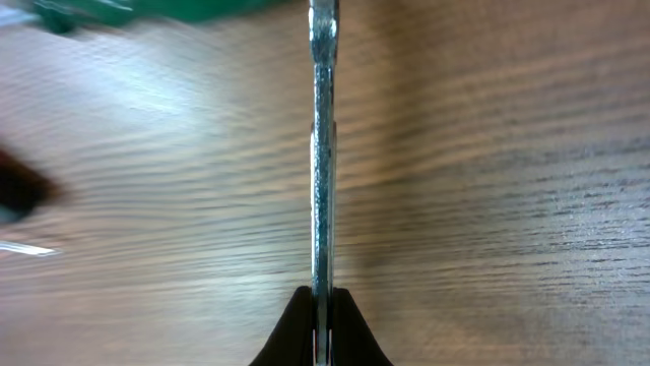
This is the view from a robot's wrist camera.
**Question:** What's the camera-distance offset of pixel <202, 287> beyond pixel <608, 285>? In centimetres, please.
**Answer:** By about 3.5 centimetres.

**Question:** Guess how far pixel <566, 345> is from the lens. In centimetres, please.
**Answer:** 10.2 centimetres from the camera.

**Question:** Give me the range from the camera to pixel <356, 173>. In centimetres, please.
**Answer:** Looks like 9.4 centimetres.

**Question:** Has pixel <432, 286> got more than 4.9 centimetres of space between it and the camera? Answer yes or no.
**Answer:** yes

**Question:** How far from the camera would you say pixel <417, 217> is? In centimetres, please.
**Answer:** Pixel <417, 217> sits about 9.5 centimetres away.

